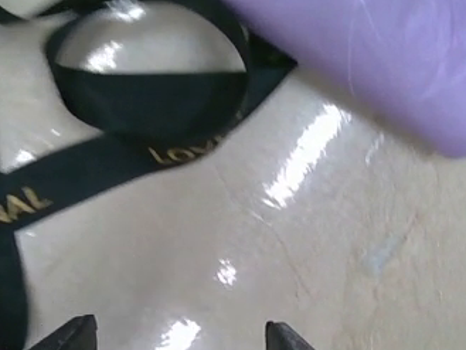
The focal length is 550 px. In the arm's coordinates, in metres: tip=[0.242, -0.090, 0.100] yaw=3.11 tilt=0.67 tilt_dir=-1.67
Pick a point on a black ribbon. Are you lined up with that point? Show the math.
Black ribbon: at (162, 121)
Where the gripper would land if lowered vertically: (175, 261)
Error right in the picture ~ -0.006 m
Error up in the picture ~ 0.058 m
Picture right, in the arm's axes = (cos(yaw), sin(yaw)) = (cos(3.11), sin(3.11)) = (-1.000, 0.032)
Picture up, in the arm's axes = (-sin(yaw), cos(yaw)) = (-0.032, -1.000)
Move = error right * picture right + error up * picture up = -0.006 * (-1.000, 0.032) + 0.058 * (-0.032, -1.000) = (0.004, -0.058) m
New position = tip + move = (0.242, -0.090) + (0.004, -0.058) = (0.246, -0.148) m
Length of the move = sqrt(0.004**2 + (-0.058)**2) = 0.058 m
Lined up (within 0.02 m)? 0.058 >= 0.02, so no
